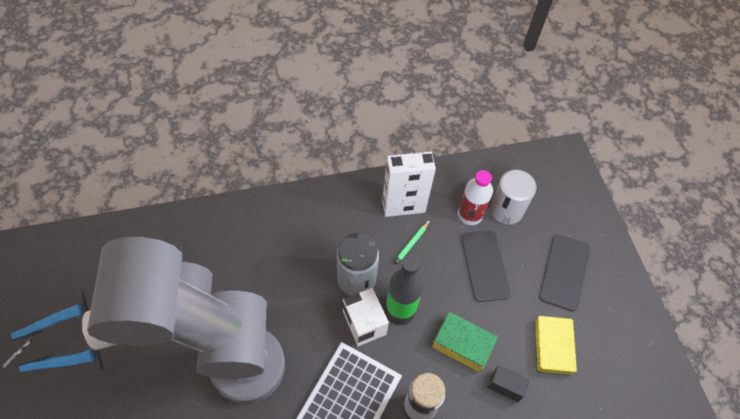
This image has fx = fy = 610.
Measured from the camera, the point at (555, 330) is 117.9 centimetres away.
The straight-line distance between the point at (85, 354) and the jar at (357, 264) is 47.5 centimetres.
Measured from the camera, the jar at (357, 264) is 111.7 centimetres away.
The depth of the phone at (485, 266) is 126.6 centimetres.
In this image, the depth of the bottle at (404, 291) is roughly 107.3 centimetres.
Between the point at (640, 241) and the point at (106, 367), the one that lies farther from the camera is the point at (640, 241).
